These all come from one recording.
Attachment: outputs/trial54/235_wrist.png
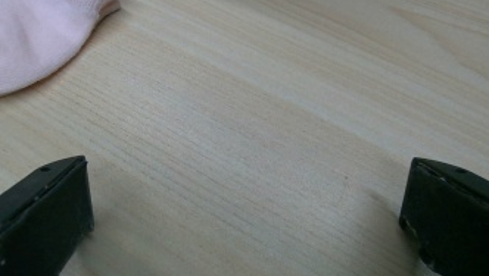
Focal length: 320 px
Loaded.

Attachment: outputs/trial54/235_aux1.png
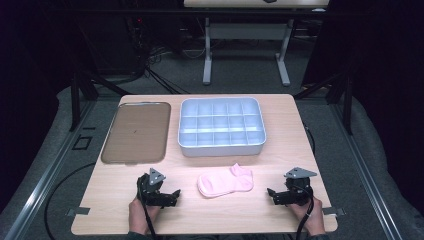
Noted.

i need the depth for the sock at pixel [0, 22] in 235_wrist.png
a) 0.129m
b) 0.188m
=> a) 0.129m
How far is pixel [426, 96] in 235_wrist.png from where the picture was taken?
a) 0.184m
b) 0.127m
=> b) 0.127m
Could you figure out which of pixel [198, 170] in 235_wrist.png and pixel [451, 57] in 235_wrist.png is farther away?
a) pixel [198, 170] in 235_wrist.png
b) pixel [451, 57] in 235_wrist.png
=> b) pixel [451, 57] in 235_wrist.png
